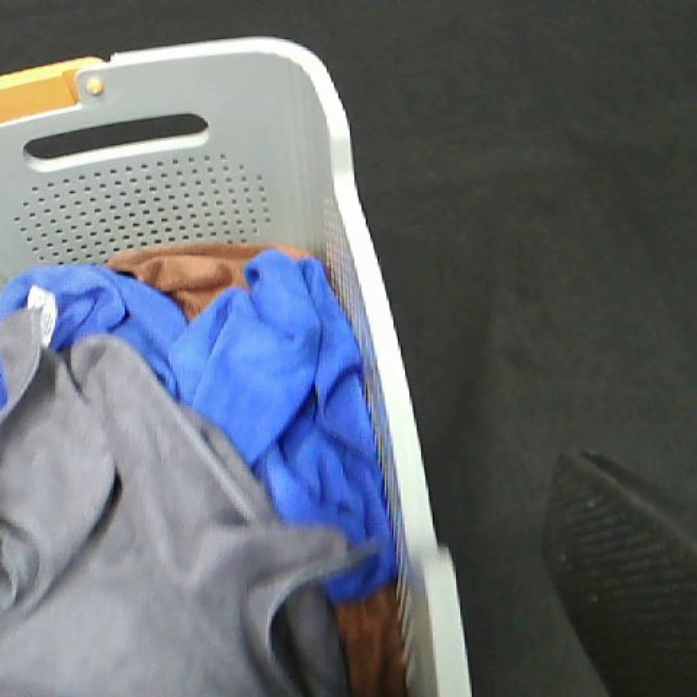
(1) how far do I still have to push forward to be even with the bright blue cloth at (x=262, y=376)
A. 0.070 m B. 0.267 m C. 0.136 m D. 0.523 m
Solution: B
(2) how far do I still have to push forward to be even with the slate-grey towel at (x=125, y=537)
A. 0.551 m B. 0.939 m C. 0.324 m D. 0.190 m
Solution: D
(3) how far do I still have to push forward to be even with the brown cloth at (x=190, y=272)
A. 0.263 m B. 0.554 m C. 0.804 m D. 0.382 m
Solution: D
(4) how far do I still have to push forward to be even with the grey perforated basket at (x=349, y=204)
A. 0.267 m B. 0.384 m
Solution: A
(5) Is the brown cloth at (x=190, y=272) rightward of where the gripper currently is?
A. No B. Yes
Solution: A
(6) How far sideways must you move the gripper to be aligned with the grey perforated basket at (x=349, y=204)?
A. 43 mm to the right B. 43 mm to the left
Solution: A
